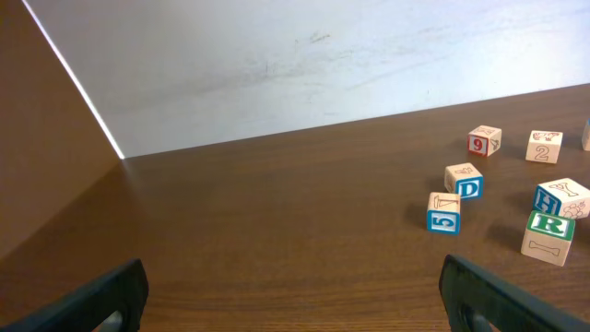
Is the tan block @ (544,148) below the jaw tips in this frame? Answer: no
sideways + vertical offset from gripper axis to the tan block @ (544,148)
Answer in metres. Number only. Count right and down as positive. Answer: 0.304, 0.066
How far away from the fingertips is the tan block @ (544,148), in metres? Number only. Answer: 0.409
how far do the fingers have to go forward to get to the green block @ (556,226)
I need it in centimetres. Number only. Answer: 13.6
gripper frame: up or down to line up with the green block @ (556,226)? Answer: down
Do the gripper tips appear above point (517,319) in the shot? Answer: yes
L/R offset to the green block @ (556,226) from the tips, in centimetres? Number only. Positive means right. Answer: 22.4
